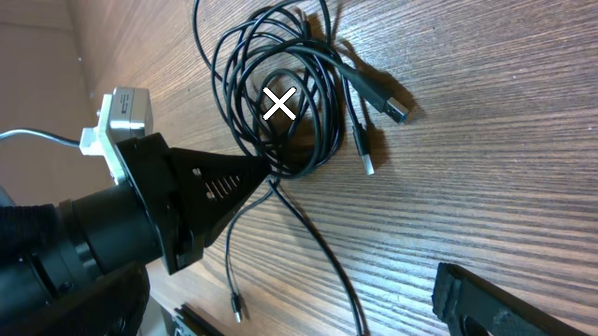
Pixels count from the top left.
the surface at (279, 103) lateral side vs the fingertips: left
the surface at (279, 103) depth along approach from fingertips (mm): 176
